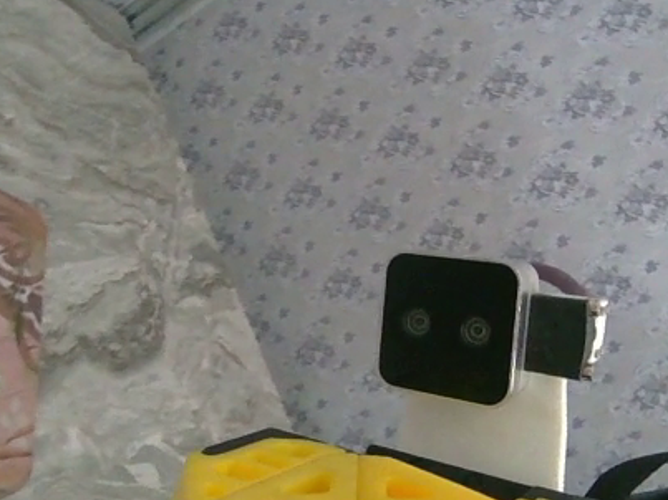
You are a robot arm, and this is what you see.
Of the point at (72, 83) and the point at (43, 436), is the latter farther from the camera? No.
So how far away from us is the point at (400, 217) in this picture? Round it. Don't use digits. Seventy-three centimetres.
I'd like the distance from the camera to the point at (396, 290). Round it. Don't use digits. Twenty centimetres.
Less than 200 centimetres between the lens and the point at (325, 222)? Yes.
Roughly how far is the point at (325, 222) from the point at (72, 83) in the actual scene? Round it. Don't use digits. Thirty-one centimetres.
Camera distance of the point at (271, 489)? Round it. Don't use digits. Eight centimetres.
